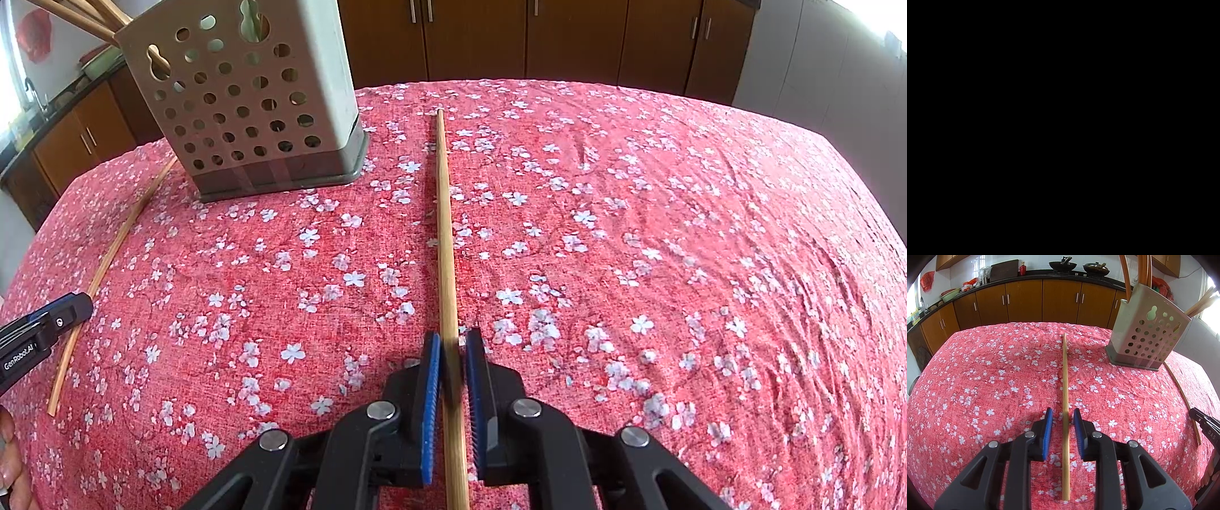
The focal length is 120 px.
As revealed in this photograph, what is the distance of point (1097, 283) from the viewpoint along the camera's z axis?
0.843 metres

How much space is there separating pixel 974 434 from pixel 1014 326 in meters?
0.250

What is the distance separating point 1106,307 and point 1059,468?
1.395 metres

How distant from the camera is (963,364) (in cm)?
16.5

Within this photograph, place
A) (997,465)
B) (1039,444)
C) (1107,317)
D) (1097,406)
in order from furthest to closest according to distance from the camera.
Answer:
(1107,317), (1097,406), (1039,444), (997,465)

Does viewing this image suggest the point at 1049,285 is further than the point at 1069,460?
Yes

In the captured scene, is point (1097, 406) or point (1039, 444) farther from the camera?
point (1097, 406)

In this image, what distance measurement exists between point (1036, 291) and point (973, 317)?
2.657ft

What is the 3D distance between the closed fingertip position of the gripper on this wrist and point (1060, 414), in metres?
0.003

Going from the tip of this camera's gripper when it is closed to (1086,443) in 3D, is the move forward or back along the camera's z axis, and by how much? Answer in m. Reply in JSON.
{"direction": "back", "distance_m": 0.059}

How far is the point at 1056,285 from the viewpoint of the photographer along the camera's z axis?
86.7 cm

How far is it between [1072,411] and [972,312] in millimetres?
1566

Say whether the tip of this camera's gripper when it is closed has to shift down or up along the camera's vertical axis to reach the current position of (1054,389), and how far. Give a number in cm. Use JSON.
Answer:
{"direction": "up", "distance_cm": 2.7}

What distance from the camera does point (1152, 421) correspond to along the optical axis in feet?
0.422

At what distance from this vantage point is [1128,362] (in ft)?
0.629

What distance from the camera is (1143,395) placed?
6.16 inches

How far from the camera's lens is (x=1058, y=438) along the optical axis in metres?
0.113

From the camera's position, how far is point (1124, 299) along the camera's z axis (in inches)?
37.30

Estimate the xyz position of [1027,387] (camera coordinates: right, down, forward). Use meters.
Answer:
(-0.046, 0.006, 0.149)

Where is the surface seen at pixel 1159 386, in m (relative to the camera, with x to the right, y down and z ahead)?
(0.183, 0.005, 0.175)

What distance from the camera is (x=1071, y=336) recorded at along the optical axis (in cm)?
23.9

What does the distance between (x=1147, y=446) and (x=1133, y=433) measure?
0.090 feet

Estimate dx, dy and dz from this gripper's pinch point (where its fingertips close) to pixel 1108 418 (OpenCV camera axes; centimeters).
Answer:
(5.4, 0.7, 0.1)

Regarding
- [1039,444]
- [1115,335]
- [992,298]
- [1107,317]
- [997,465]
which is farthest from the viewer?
[1107,317]

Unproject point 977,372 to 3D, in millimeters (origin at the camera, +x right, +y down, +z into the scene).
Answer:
(-138, -17, 157)

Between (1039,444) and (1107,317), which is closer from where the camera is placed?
(1039,444)

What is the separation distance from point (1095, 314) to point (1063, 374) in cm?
126.0
